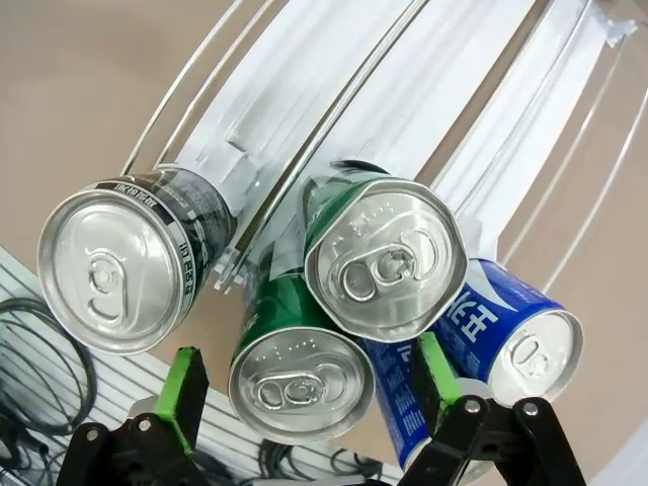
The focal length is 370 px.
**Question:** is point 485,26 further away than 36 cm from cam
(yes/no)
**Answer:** no

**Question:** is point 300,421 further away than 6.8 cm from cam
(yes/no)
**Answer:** yes

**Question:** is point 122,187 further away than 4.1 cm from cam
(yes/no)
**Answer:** yes

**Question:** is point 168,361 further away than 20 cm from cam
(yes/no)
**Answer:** yes

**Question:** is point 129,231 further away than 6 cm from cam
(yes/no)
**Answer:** yes

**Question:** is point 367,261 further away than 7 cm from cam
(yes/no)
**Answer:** yes

